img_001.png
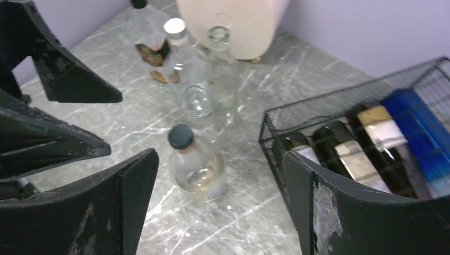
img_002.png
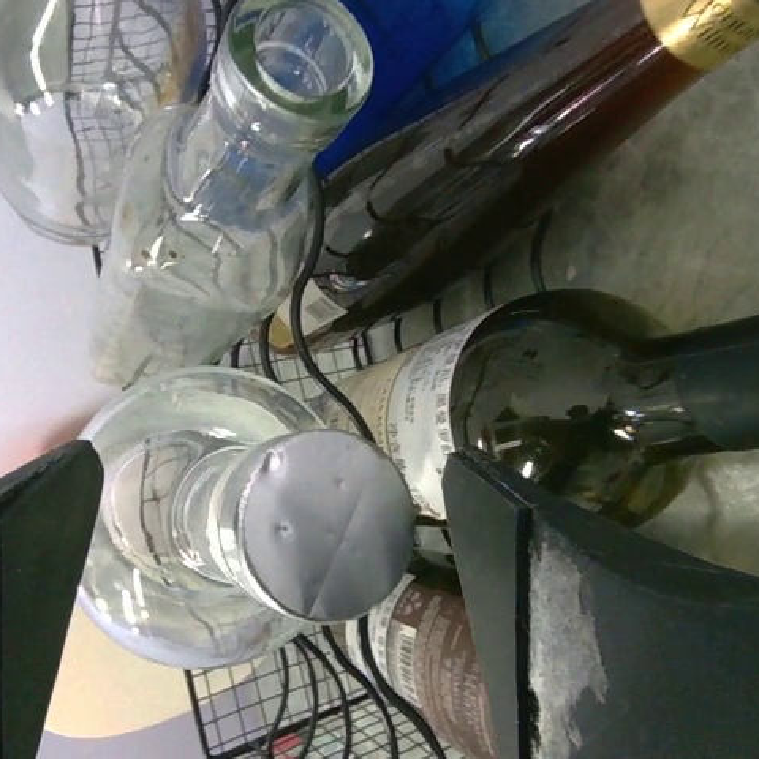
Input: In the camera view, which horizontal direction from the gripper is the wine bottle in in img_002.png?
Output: right
